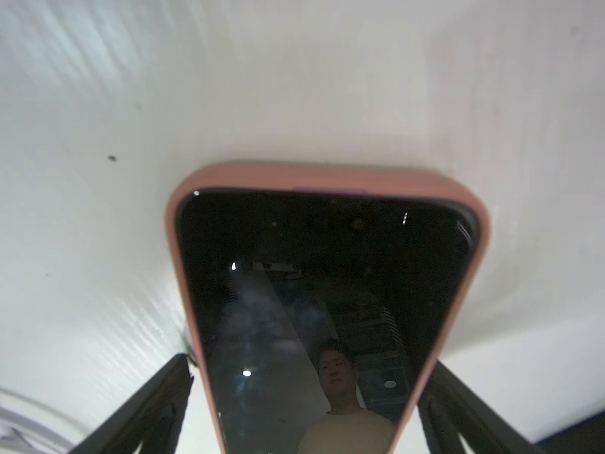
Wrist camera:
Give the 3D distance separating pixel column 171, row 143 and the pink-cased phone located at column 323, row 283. 5.0 cm
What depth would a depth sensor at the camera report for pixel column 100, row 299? 8.5 cm
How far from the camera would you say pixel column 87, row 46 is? 5.1 cm
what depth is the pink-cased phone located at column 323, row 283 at 6.8 cm
